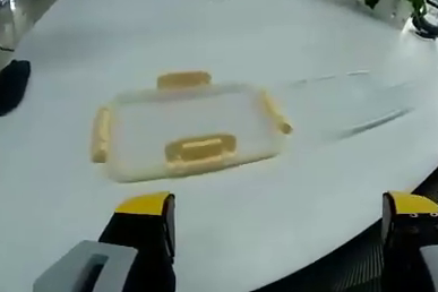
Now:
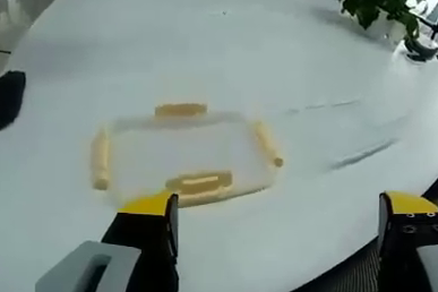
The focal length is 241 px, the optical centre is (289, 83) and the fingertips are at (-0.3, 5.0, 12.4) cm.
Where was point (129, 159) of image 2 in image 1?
[130, 130]
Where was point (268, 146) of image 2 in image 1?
[275, 113]
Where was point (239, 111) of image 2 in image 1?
[244, 82]
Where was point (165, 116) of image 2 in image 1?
[168, 87]
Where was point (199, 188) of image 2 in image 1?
[202, 153]
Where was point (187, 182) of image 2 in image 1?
[188, 146]
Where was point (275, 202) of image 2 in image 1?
[283, 171]
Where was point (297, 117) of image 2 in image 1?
[304, 87]
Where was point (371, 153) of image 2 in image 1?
[383, 122]
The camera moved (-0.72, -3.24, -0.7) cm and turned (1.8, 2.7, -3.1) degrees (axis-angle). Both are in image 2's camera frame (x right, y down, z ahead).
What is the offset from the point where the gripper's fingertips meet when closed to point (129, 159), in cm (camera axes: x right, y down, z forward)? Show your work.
In image 1: (130, 130)
Lens distortion: too large to triangulate
Depth ≈ 19.6 cm
Right of the camera ≈ -16.3 cm
Down from the camera ≈ 7.7 cm
Offset = (right, down, depth) − fingertips = (-16.3, 7.7, 19.6) − (-0.3, 5.0, 12.4) = (-16.0, 2.7, 7.2) cm
Would closing now pinch that exact spot? no
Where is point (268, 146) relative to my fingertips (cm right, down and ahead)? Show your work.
In image 1: (275, 113)
Lens distortion: too large to triangulate
Depth ≈ 27.6 cm
Right of the camera ≈ -2.4 cm
Down from the camera ≈ 7.4 cm
Offset = (right, down, depth) − fingertips = (-2.4, 7.4, 27.6) − (-0.3, 5.0, 12.4) = (-2.1, 2.4, 15.2) cm
Would closing now pinch that exact spot? no
